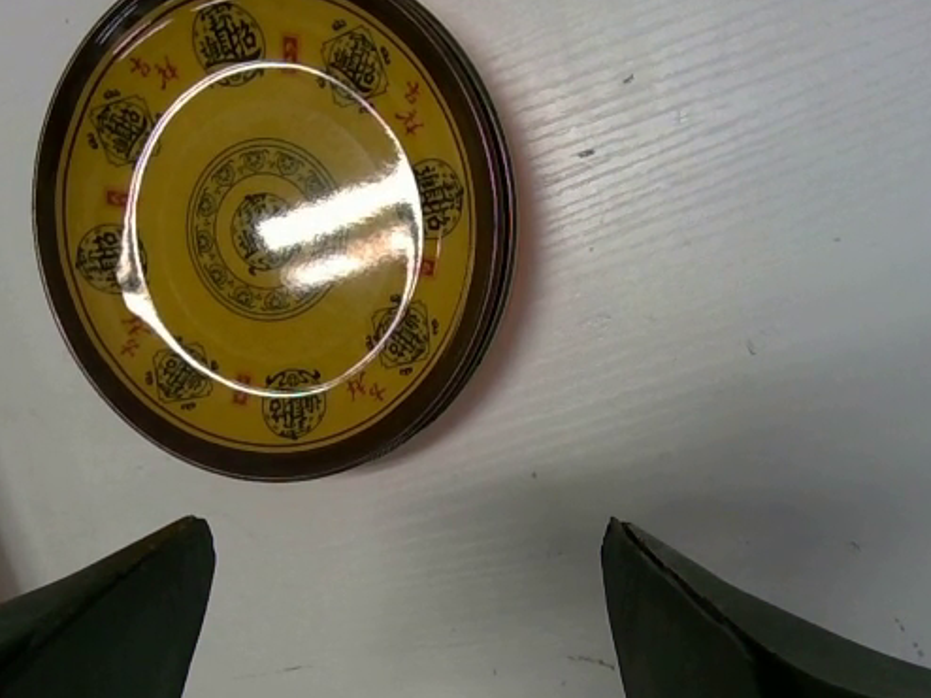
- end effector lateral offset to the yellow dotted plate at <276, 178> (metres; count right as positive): -0.04
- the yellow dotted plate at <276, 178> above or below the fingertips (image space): above
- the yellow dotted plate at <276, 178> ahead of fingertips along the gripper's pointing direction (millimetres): 128
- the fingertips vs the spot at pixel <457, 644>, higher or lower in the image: higher
